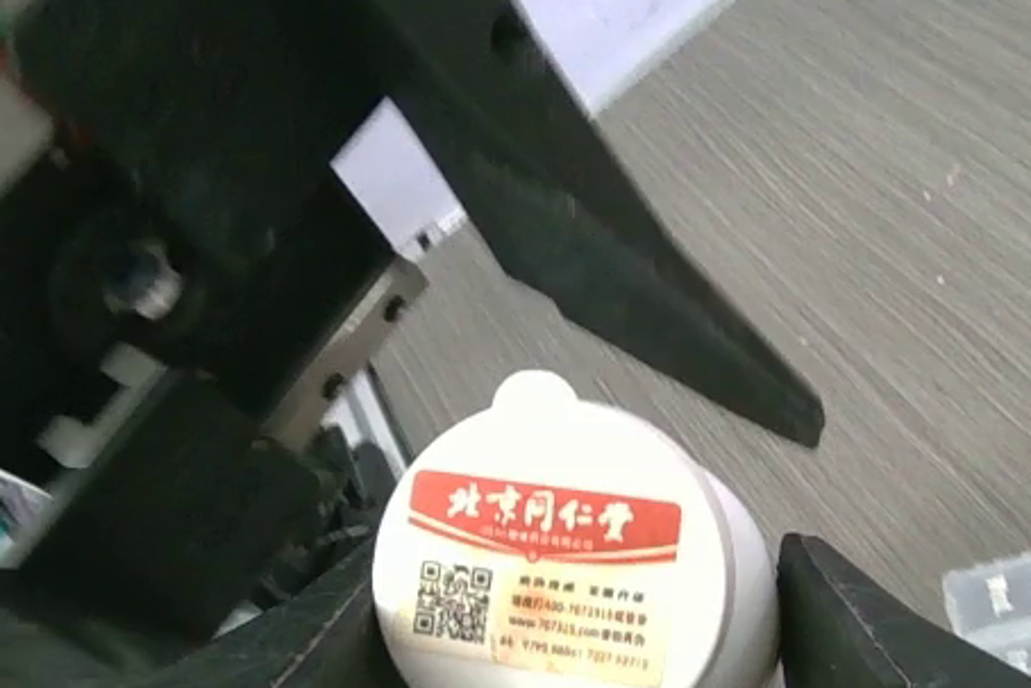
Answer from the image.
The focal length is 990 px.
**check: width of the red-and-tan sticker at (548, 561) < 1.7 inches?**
yes

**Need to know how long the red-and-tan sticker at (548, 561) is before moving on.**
1.1 inches

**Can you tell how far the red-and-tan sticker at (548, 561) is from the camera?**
4.2 inches

